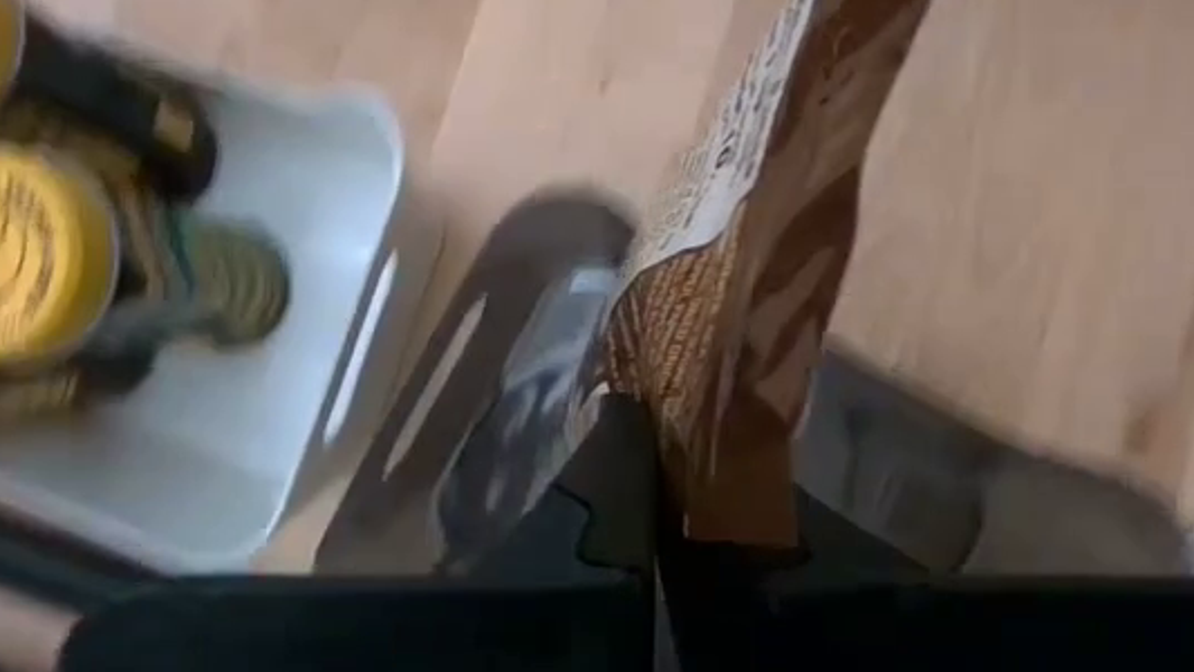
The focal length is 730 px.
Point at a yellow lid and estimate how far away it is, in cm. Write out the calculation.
Location: (5, 260)
Edges: (7, 144), (7, 364)
Size in pixels = 364 - 144 = 220 px
True size ≈ 5.1 cm
Distance from the camera = focal length · true size / size in pixels = 730 · 5.1 / 220 = 16.9 cm
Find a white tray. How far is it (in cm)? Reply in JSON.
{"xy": [171, 476], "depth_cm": 24.7}
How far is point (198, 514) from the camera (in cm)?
22.5
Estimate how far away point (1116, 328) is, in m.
0.256
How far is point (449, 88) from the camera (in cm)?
27.7
